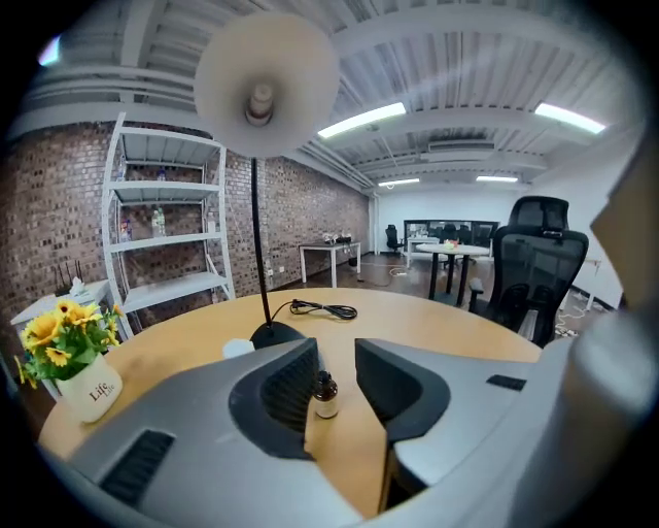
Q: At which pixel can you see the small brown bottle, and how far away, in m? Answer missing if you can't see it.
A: column 325, row 395, 0.15 m
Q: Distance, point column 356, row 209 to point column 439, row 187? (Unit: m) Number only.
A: 2.95
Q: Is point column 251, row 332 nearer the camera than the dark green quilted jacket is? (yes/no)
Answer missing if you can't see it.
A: missing
